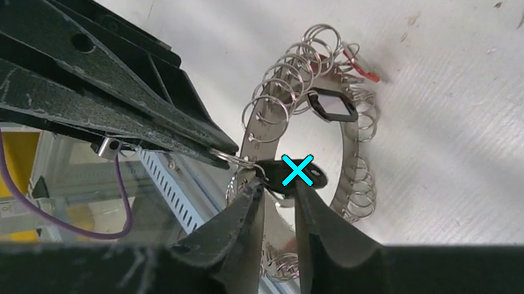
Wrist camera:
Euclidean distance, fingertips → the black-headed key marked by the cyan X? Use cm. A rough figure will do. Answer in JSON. {"estimate_cm": 2}
